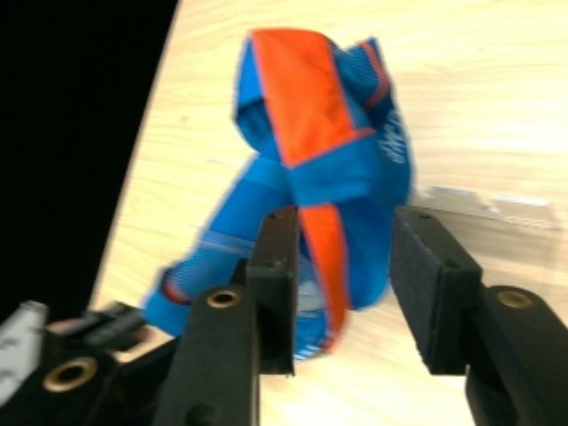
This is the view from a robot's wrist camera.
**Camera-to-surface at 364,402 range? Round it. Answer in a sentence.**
The distance between the lens and the surface at 364,402 is 30 centimeters.

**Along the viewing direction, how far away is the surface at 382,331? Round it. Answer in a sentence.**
From the viewpoint of this photo, the surface at 382,331 is 30 centimeters away.

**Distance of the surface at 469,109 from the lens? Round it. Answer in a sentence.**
The camera depth at the surface at 469,109 is 29 centimeters.

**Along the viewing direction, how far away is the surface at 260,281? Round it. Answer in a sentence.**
The surface at 260,281 appears at a camera distance of 7 centimeters.

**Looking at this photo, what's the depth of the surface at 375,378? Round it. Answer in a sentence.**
The surface at 375,378 has a depth from the camera of 30 centimeters.

